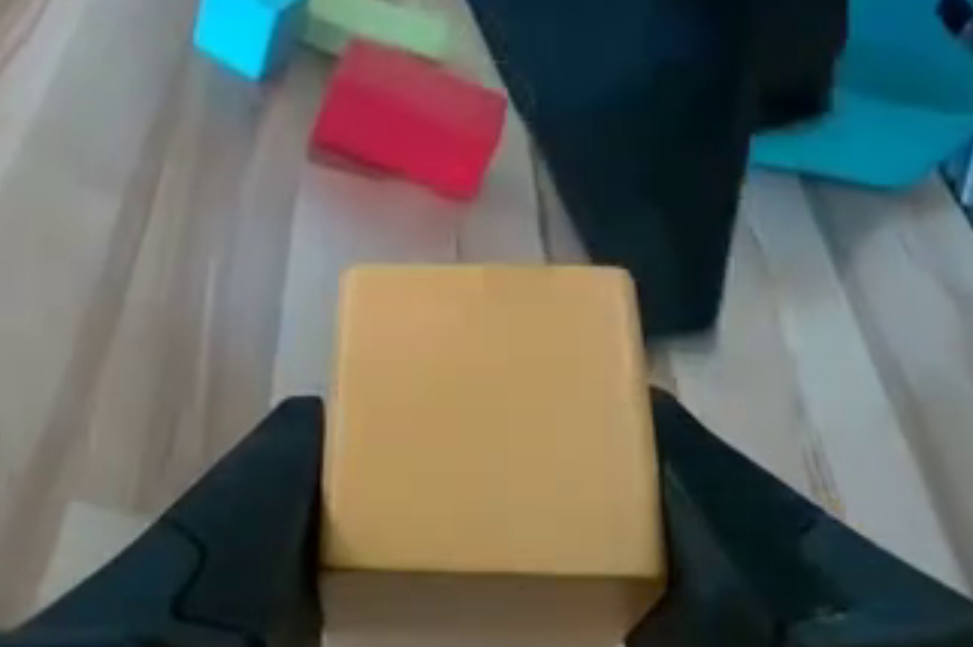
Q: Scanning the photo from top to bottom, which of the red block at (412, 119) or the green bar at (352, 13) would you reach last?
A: The red block.
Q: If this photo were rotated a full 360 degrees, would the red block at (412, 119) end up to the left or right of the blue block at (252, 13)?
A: Right.
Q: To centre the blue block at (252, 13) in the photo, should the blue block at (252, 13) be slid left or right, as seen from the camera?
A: Right.
